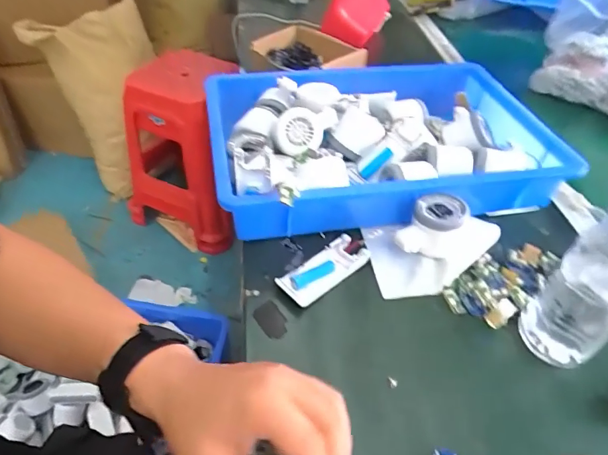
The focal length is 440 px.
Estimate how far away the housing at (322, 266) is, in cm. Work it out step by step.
Edge pixels: (285, 293), (363, 242)
Actual size ~ 10.0 cm
Apparent size = sqrt((363 - 285)**2 + (293 - 242)**2) = 93 px
Depth = focal length * actual size / apparent size = 440 * 10.0 / 93 = 47.3 cm
